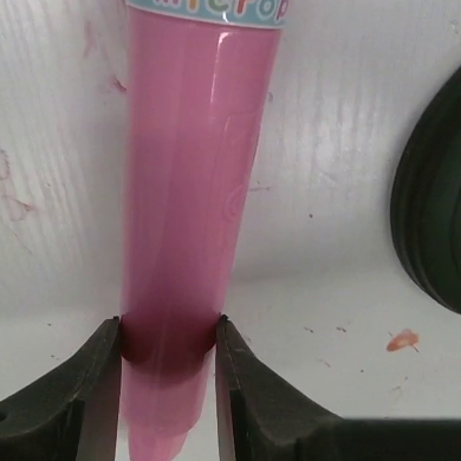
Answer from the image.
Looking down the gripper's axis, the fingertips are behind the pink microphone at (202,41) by 13mm.
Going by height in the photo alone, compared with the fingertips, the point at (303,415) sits lower.
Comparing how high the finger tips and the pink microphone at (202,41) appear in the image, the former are lower.
